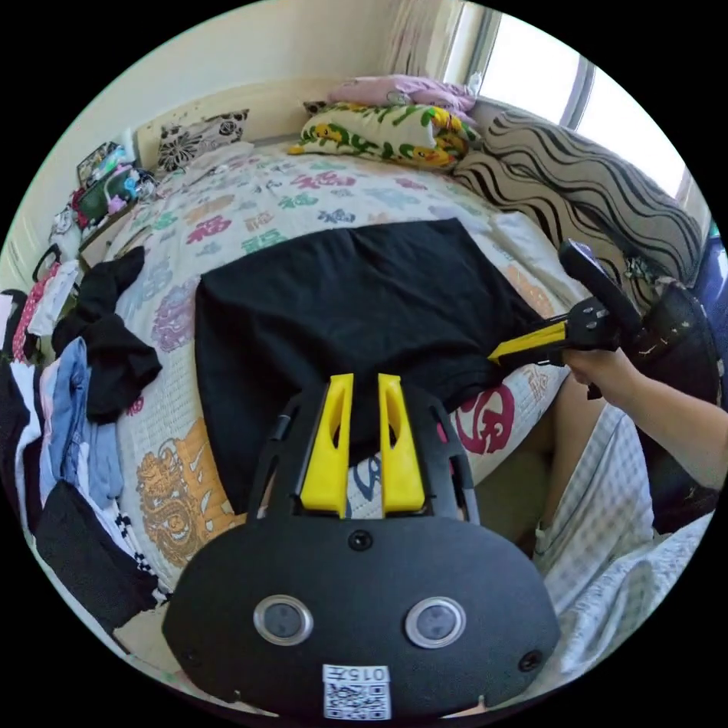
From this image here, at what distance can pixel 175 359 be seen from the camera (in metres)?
0.252

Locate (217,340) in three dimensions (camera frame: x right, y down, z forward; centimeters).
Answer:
(-20.5, -3.4, 25.8)

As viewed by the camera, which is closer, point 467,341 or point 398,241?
point 467,341

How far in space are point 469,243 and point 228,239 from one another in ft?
1.744

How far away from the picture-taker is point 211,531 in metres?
0.165

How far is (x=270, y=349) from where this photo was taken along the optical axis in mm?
246

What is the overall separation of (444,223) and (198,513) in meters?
0.687

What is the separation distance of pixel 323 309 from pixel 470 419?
9.60 inches

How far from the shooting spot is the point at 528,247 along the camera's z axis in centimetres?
45.1

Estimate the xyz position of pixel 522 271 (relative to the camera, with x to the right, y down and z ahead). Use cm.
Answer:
(40.7, -24.2, 43.7)

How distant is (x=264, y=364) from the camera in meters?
0.248

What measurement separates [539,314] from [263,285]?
539 mm

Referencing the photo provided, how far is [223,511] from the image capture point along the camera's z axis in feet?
0.590

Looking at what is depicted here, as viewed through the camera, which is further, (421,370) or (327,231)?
(327,231)

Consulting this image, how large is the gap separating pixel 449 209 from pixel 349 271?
0.504 meters

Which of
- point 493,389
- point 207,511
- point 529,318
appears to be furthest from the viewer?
point 529,318

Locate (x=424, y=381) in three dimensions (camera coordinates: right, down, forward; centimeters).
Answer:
(7.7, 2.1, 26.5)

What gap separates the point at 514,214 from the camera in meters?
0.506

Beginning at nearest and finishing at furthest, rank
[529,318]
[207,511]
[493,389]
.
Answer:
[207,511] → [493,389] → [529,318]

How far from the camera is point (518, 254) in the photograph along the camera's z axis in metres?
0.454

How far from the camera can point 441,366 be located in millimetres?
275

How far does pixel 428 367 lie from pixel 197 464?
32.4cm

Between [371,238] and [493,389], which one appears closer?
[493,389]
